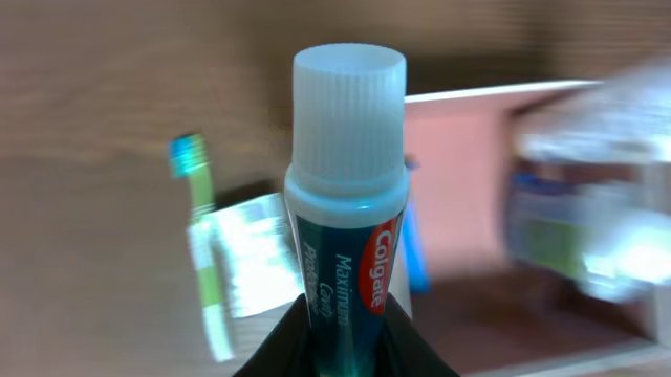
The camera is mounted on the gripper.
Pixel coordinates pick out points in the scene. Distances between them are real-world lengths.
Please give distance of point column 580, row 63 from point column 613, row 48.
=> 3.9 centimetres
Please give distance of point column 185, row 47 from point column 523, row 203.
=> 30.1 centimetres
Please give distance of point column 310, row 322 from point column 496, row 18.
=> 33.3 centimetres
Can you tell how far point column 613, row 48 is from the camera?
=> 32.4 centimetres
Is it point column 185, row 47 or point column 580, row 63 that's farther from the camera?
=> point column 580, row 63
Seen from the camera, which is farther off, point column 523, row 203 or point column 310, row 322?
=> point column 523, row 203
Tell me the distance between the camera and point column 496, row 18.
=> 30.7 centimetres
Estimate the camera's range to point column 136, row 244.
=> 27.4 centimetres
